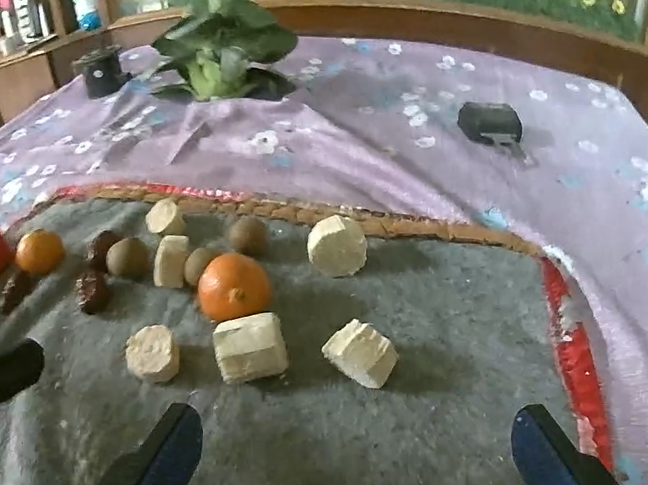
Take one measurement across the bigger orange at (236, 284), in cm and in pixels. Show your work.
True size ≈ 3.4 cm
Opposite edges: (197, 293), (268, 277)
Size in the image = √((268 − 197)² + (293 − 277)²) = 73 px
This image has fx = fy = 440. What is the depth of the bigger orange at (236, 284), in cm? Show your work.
Distance = focal length × true size / size in the image = 440 × 3.4 / 73 = 20.5 cm
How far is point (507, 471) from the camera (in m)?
0.156
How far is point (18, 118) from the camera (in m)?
0.454
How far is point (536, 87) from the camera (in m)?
0.466
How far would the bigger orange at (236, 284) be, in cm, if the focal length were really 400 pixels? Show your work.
Distance = focal length × true size / size in the image = 400 × 3.4 / 73 = 18.6 cm
